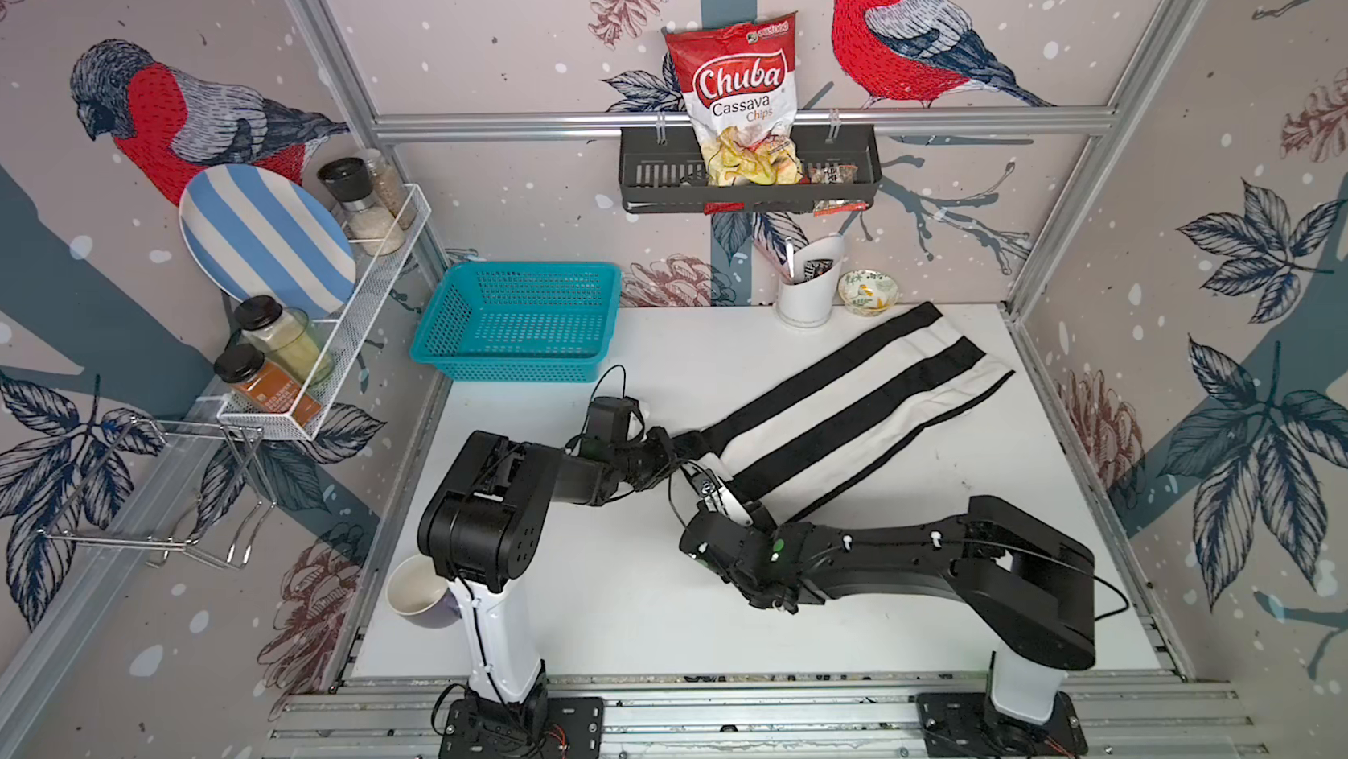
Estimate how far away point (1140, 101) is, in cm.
90.3
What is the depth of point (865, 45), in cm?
89.8
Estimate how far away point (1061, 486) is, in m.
0.988
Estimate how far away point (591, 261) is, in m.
1.190
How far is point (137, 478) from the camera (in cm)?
58.9
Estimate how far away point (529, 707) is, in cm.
65.8
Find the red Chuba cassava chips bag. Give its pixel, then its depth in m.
(738, 77), 0.807 m
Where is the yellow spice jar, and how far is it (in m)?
(285, 334), 0.656 m
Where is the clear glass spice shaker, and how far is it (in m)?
(387, 183), 0.865 m
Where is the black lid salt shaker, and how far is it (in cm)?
(349, 180), 79.4 cm
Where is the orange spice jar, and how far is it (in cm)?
(243, 366), 59.9 cm
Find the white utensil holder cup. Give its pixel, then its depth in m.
(805, 300), 1.159 m
